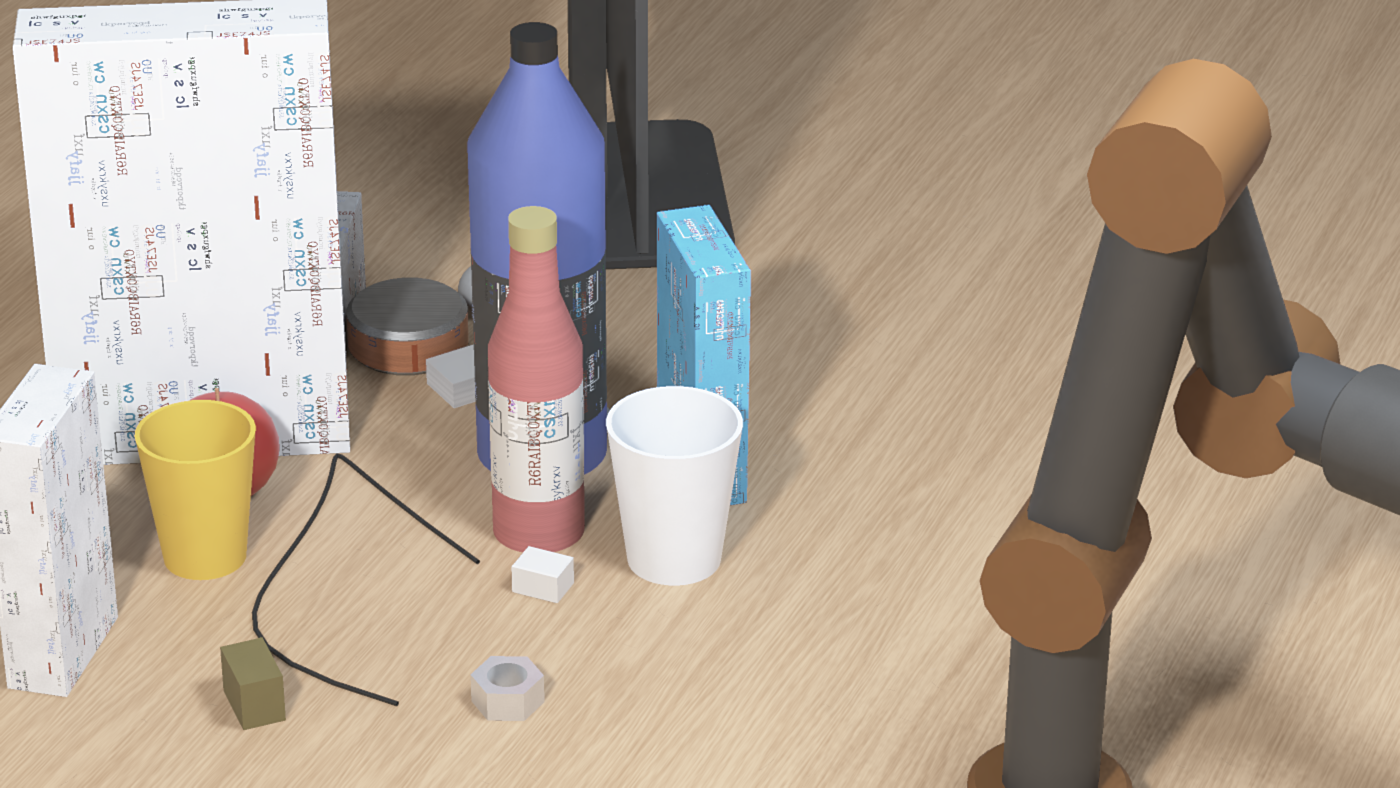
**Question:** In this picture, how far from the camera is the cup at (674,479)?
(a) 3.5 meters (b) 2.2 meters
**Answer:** (b)

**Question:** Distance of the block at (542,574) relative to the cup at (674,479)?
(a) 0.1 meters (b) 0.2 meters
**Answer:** (a)

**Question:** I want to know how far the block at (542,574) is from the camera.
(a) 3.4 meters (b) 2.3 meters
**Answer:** (b)

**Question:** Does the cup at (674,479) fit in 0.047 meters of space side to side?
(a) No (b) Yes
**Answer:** (a)

